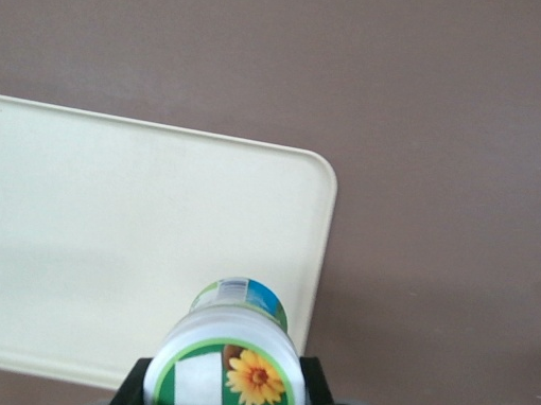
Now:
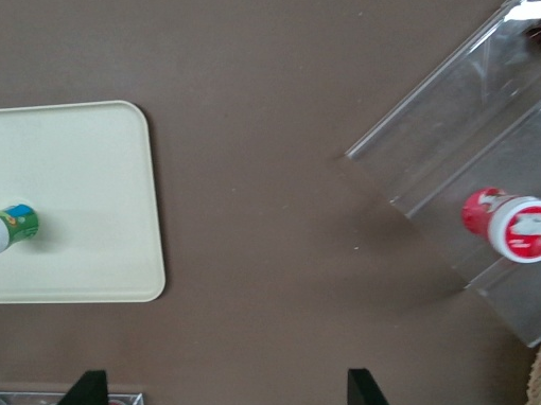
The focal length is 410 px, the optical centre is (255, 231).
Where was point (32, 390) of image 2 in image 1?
out of view
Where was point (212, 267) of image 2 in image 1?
[355, 385]
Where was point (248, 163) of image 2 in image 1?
[441, 267]
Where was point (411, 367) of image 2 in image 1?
out of view
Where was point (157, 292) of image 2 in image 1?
hidden
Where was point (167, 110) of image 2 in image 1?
[359, 177]
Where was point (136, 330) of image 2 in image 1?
out of view
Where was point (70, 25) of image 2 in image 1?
[266, 42]
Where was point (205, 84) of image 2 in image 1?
[417, 158]
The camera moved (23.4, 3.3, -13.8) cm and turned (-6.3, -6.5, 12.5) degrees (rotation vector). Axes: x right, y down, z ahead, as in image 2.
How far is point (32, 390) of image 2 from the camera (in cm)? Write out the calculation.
Match in image 1: out of view, so can't triangulate
Depth by eye ≈ 63.1 cm
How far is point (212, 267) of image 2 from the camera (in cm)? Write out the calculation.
Match in image 1: (355, 385)
Lens distortion: small
With the camera's turn undone = (355, 385) rotated by (6.3, 6.5, -12.5) degrees = (428, 310)
Parallax in x = 428 − 212 = 216 px
Pixels from centre = 428 − 255 = 173 px
Depth = (focal length × move right − pixels from centre × move ahead) / parallax = (410 × 23.4 − 173 × (-13.8)) / 216 = (9594 − (-2387.4)) / 216 = 11981.4 / 216 = 55.5 cm
